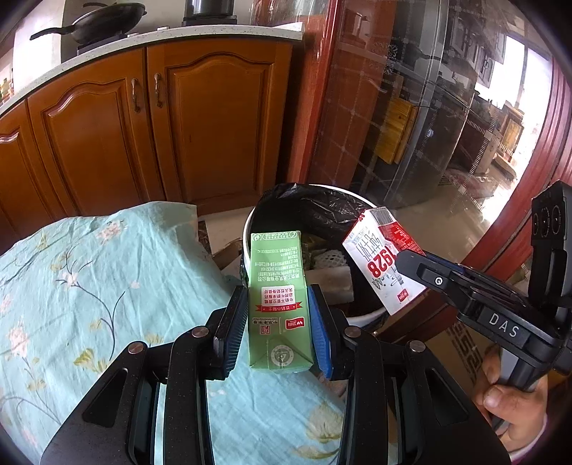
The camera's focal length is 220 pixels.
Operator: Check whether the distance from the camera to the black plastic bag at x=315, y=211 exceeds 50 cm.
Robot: nope
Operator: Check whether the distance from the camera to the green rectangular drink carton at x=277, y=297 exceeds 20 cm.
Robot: nope
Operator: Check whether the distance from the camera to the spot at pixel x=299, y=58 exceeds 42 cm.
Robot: yep
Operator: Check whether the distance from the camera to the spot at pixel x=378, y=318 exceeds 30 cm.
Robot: nope
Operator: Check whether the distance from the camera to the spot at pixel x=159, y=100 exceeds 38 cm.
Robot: yep
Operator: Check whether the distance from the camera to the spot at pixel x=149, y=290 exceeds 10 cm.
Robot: yep
